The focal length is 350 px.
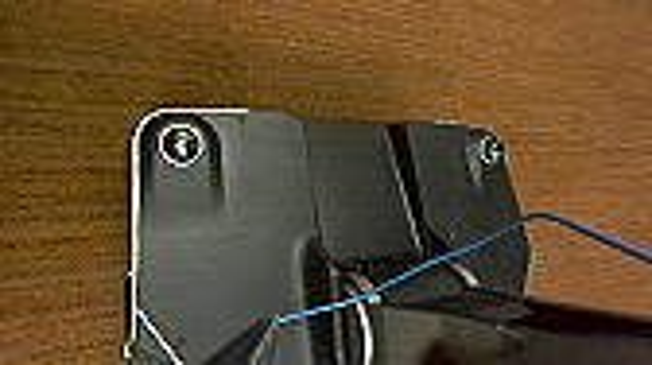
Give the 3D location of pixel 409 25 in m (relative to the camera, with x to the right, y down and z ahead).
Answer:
(0.226, -0.426, 0.951)

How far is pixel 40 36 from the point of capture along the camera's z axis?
654mm

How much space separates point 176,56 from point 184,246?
48.8 centimetres

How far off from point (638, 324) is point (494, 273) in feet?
1.162

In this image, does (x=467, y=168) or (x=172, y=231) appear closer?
(x=172, y=231)

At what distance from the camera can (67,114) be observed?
25.11 inches

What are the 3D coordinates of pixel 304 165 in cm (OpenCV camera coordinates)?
(-3.1, -2.6, 51.2)

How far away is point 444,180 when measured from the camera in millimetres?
610

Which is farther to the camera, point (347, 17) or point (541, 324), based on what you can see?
point (347, 17)

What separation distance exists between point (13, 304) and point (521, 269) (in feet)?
2.830

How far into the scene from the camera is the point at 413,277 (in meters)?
0.438

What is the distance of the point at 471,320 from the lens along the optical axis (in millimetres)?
287

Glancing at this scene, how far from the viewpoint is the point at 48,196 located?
0.582 m

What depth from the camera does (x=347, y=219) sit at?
1.798ft

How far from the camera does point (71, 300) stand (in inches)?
23.53

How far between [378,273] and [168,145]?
0.310m

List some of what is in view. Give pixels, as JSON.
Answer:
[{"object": "thin blue cable", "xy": [436, 262]}]
